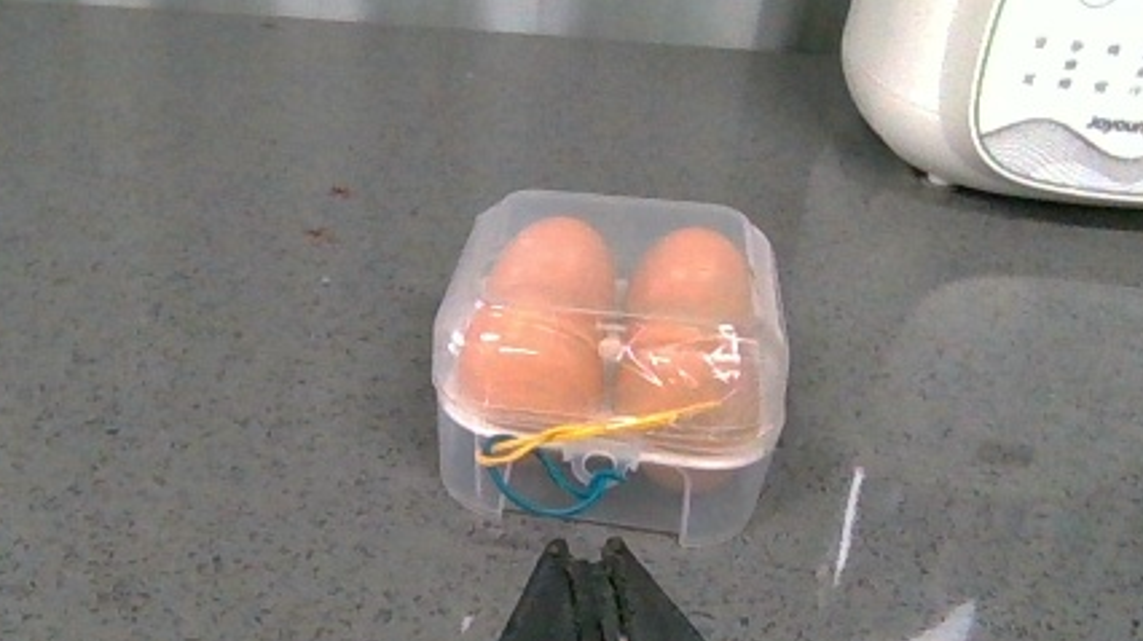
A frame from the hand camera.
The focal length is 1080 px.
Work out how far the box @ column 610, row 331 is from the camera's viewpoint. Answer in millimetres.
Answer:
Maybe 302 mm.
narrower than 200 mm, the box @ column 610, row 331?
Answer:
Yep
